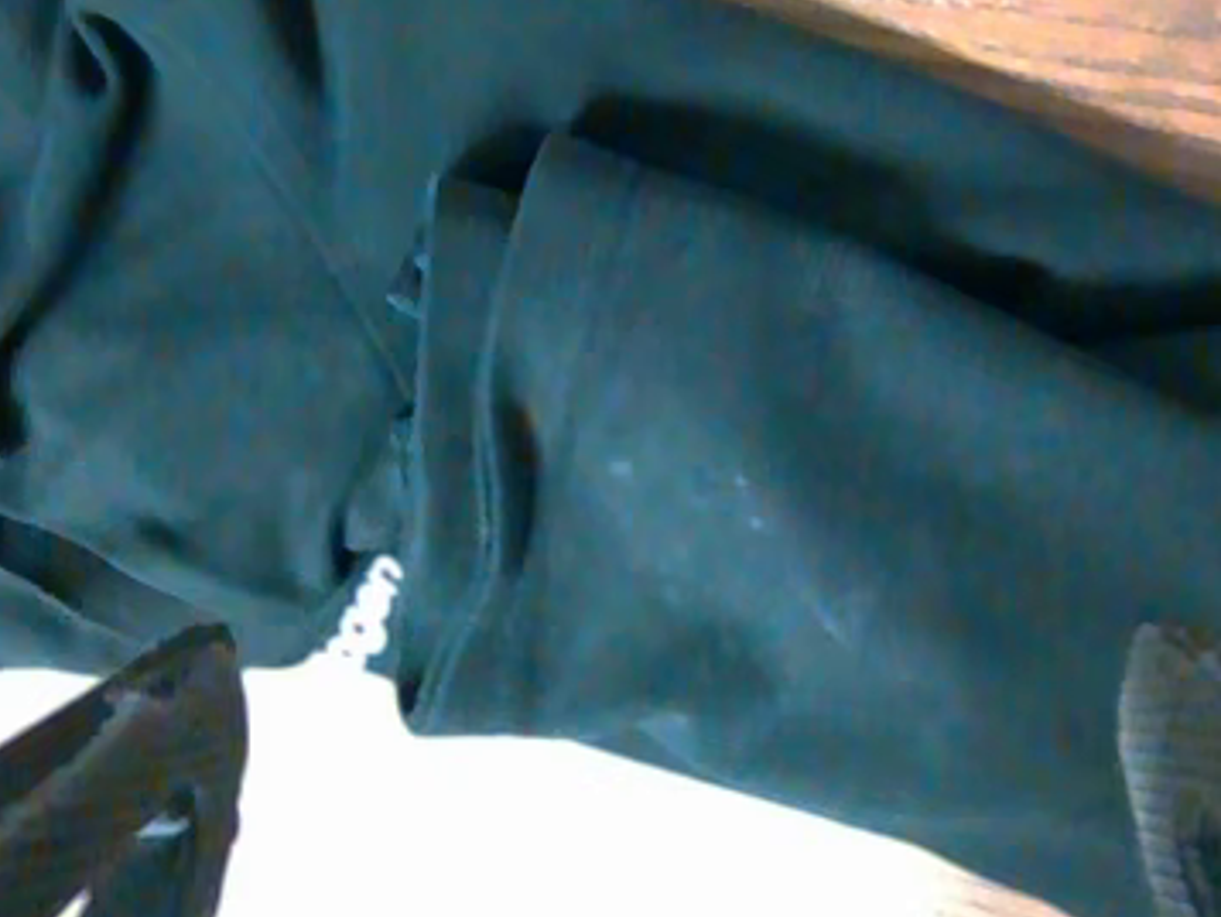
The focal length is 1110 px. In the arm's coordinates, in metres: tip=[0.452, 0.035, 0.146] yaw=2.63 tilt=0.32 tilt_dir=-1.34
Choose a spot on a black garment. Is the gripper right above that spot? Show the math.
Black garment: pixel (849, 402)
Going straight down, the gripper lands at: (814, 379)
Error right in the picture ≈ 0.006 m
Error up in the picture ≈ -0.005 m
Picture right, in the arm's axes = (cos(yaw), sin(yaw)) = (cos(2.63), sin(2.63)) = (-0.872, 0.490)
Picture up, in the arm's axes = (-sin(yaw), cos(yaw)) = (-0.490, -0.872)
Move = error right × picture right + error up × picture up = 0.006 × (-0.872, 0.490) + (-0.005) × (-0.490, -0.872) = (-0.003, 0.007) m
Target = tip + move = (0.452, 0.035) + (-0.003, 0.007) = (0.449, 0.042) m
Length of the move = √((-0.003)² + 0.007²) = 0.008 m
Lined up (within 0.02 m)? 0.008 < 0.02, so yes
